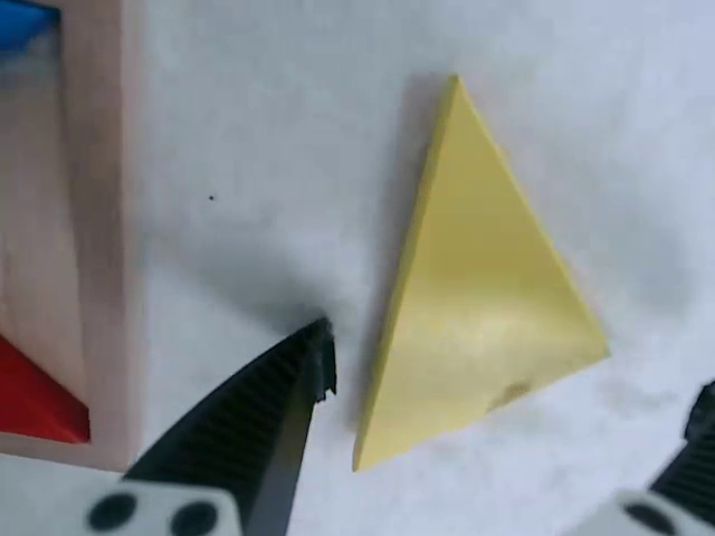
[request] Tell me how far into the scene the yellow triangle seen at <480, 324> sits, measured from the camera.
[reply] 12.2 cm
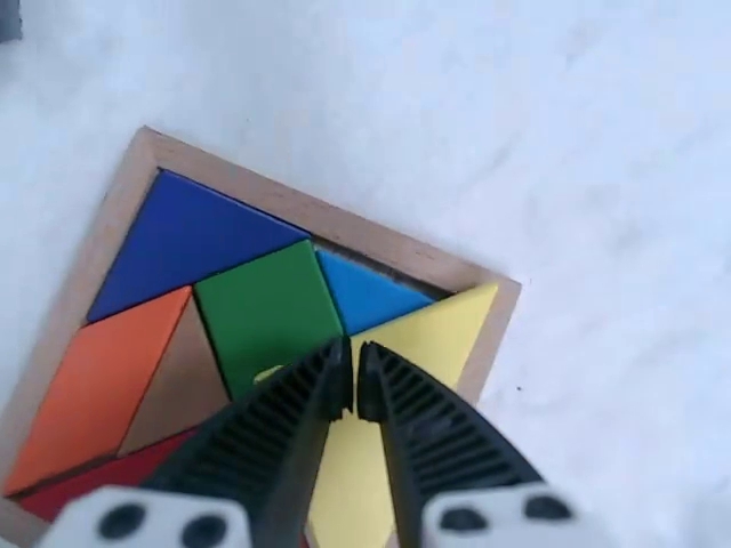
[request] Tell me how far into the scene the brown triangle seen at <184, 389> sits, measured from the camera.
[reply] 15.3 cm
